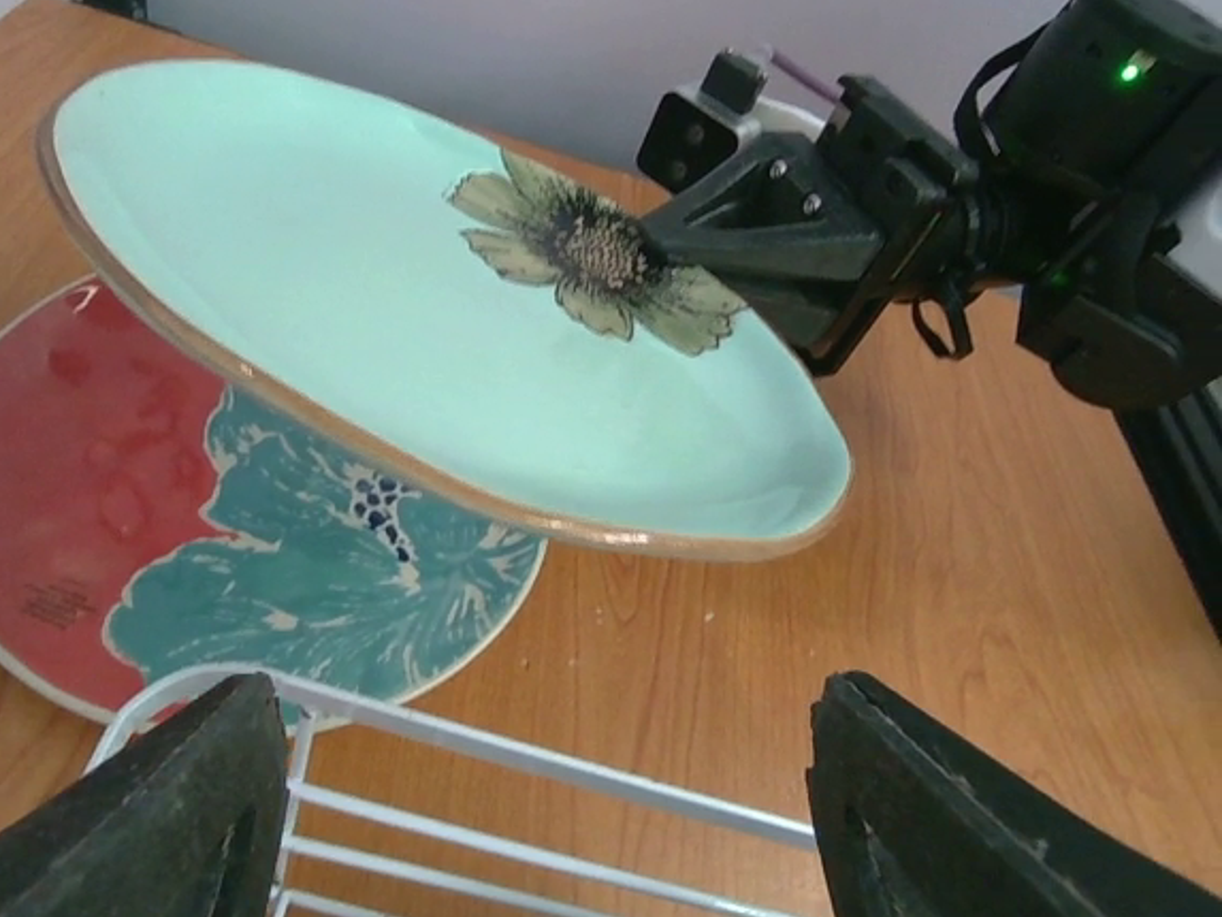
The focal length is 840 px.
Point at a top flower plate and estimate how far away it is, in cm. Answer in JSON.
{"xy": [395, 278], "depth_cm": 21.5}
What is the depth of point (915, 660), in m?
0.359
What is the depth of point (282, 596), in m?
0.287
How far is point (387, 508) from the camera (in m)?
0.320
